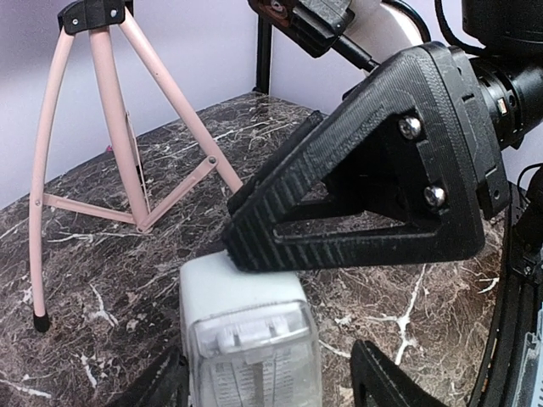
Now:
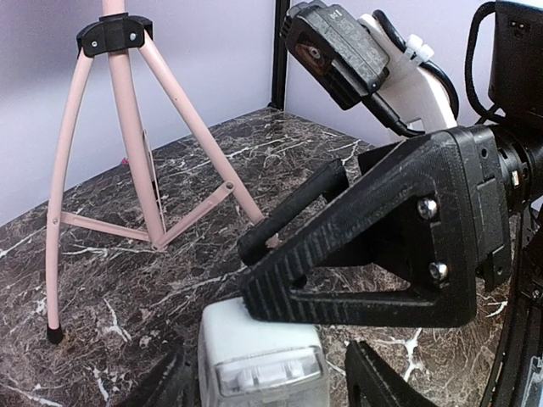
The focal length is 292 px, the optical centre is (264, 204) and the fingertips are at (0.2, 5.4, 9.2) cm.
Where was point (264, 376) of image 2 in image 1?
[246, 334]
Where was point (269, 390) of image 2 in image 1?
[252, 350]
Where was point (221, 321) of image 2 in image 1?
[201, 276]
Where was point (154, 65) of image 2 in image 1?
[135, 41]
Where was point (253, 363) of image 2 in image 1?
[234, 319]
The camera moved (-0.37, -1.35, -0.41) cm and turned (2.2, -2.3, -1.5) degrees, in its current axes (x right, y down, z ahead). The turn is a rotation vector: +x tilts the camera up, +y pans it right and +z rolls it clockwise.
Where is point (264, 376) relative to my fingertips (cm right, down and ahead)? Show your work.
Match in image 1: (246, 334)
Lens distortion: too large to triangulate
Depth ≈ 8.1 cm
Right of the camera ≈ 0.0 cm
Down from the camera ≈ 5.4 cm
From the fingertips = (right, down, depth) - fingertips = (0.0, 5.4, 8.1) - (0.2, 5.4, 9.2) = (-0.2, 0.0, -1.1) cm
Between the fingers? yes
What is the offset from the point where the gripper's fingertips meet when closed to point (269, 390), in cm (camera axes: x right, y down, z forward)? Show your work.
Match in image 1: (252, 350)
Lens distortion: too large to triangulate
Depth ≈ 8.0 cm
Right of the camera ≈ 0.1 cm
Down from the camera ≈ 5.9 cm
From the fingertips = (right, down, depth) - fingertips = (0.1, 5.9, 8.0) - (0.2, 5.4, 9.2) = (-0.1, 0.5, -1.2) cm
Between the fingers? yes
